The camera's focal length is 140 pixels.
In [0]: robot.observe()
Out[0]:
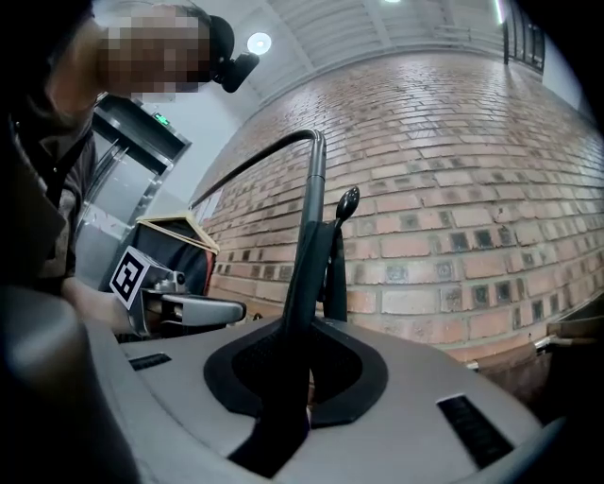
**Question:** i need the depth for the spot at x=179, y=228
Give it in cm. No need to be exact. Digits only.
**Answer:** 62

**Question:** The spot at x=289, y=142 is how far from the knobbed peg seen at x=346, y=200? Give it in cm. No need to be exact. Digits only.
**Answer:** 31

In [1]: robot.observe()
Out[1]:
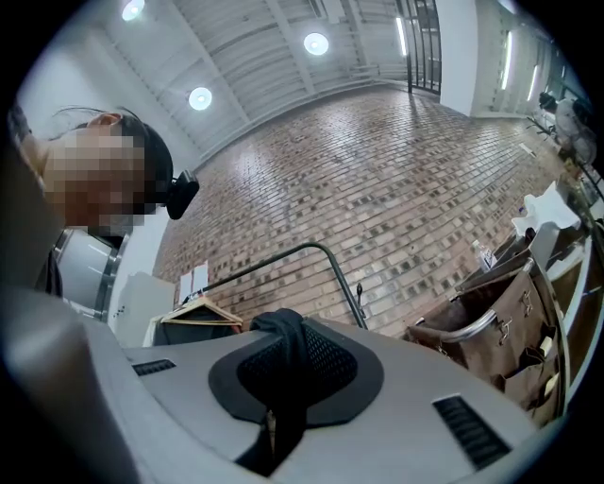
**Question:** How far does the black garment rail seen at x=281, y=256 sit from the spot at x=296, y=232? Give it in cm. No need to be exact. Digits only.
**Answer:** 35

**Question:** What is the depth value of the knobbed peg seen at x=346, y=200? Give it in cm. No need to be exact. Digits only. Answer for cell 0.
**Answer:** 15

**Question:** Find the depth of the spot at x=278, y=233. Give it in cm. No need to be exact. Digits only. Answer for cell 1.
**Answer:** 106

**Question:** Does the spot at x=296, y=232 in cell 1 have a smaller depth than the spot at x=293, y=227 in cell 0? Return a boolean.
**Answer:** False

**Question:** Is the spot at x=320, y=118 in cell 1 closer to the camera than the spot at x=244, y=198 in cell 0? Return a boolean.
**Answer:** False

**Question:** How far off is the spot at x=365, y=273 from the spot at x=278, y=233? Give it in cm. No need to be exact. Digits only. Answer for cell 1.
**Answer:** 66

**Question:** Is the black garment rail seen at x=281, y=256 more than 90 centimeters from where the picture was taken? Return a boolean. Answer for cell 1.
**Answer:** False

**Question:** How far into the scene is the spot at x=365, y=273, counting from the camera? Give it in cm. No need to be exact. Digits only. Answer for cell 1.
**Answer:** 73

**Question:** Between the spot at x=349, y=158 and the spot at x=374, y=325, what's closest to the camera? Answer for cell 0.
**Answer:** spot at x=374, y=325

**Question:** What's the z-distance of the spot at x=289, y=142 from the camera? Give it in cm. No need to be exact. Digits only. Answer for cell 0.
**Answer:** 34

